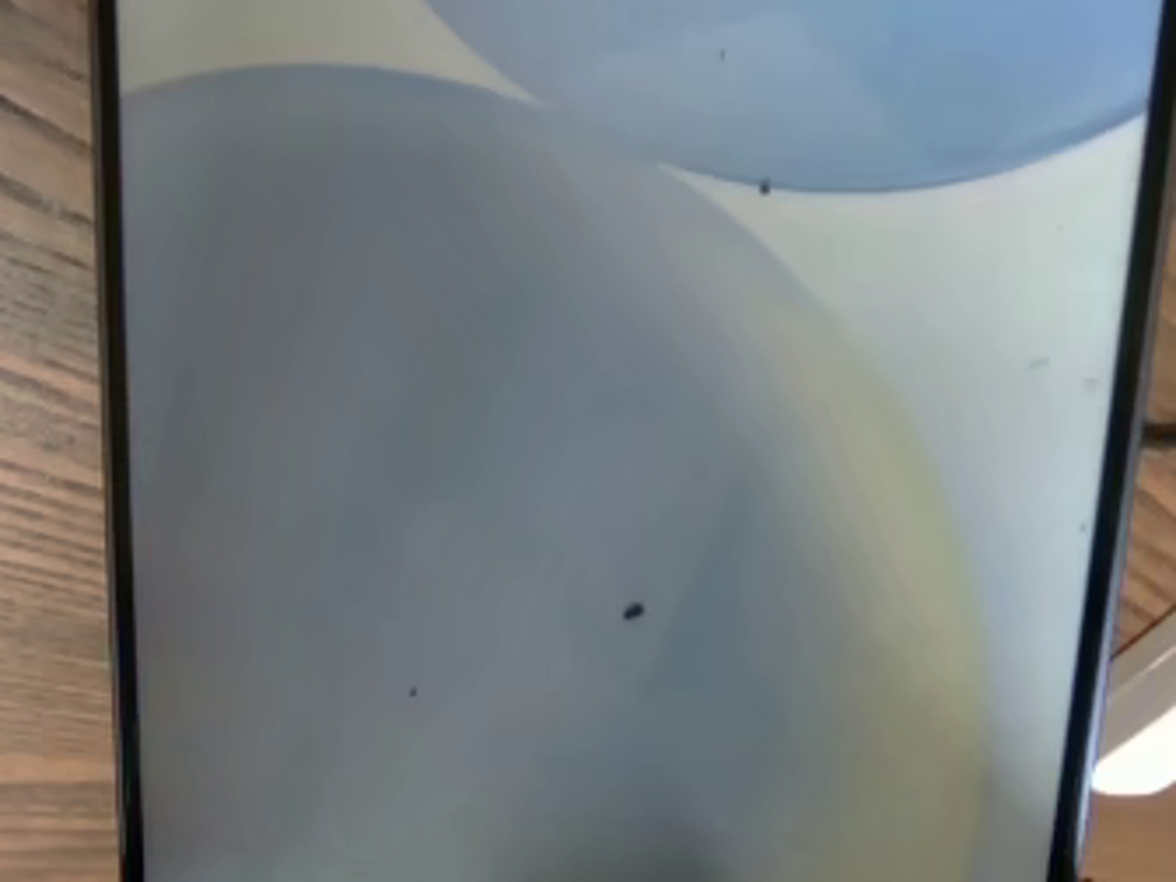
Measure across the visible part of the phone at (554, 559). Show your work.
Actual size ≈ 7.3 cm
Edges: (113, 559), (1118, 559)
Apparent size = 1118 - 113 = 1005 px
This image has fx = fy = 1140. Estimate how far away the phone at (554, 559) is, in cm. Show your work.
Depth = focal length × actual size / apparent size = 1140 × 7.3 / 1005 = 8.3 cm
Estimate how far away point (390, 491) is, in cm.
8.2
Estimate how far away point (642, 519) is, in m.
0.08
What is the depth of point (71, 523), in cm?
19.0
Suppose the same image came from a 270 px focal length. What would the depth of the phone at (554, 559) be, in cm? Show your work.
Depth = focal length × actual size / apparent size = 270 × 7.3 / 1005 = 2.0 cm
